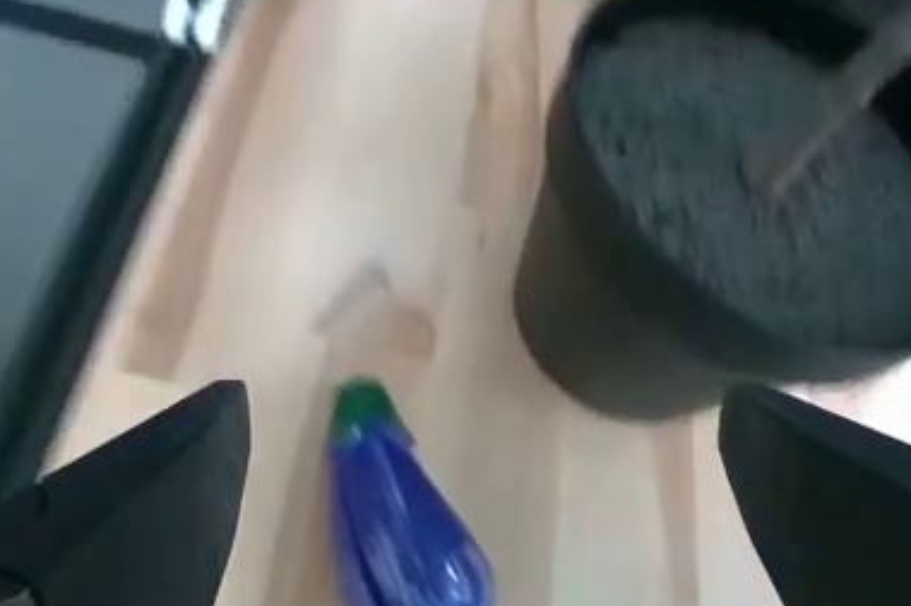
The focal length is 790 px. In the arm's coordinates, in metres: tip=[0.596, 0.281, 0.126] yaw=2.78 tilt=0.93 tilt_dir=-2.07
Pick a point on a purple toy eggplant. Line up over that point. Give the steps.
Purple toy eggplant: at (402, 537)
Spot straight below the gripper: (400, 565)
Offset right in the picture: about 0.000 m
Offset up in the picture: about 0.006 m
Picture right, in the arm's axes = (cos(yaw), sin(yaw)) = (cos(2.78), sin(2.78)) = (-0.935, 0.354)
Picture up, in the arm's axes = (-sin(yaw), cos(yaw)) = (-0.354, -0.935)
Move = offset right * picture right + offset up * picture up = 0.000 * (-0.935, 0.354) + 0.006 * (-0.354, -0.935) = (-0.002, -0.006) m
New position = tip + move = (0.596, 0.281) + (-0.002, -0.006) = (0.594, 0.275) m
Length of the move = sqrt((-0.002)^2 + (-0.006)^2) = 0.006 m
Already lined up (within 0.02 m)? 0.006 < 0.02, so yes
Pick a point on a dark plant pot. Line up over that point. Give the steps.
Dark plant pot: at (763, 239)
Spot straight below the gripper: (400, 565)
Offset right in the picture: about 0.076 m
Offset up in the picture: about 0.065 m
Picture right, in the arm's axes = (cos(yaw), sin(yaw)) = (cos(2.78), sin(2.78)) = (-0.935, 0.354)
Picture up, in the arm's axes = (-sin(yaw), cos(yaw)) = (-0.354, -0.935)
Move = offset right * picture right + offset up * picture up = 0.076 * (-0.935, 0.354) + 0.065 * (-0.354, -0.935) = (-0.094, -0.034) m
New position = tip + move = (0.596, 0.281) + (-0.094, -0.034) = (0.502, 0.247) m
Length of the move = sqrt((-0.094)^2 + (-0.034)^2) = 0.100 m
Already lined up (within 0.02 m)? 0.100 >= 0.02, so no
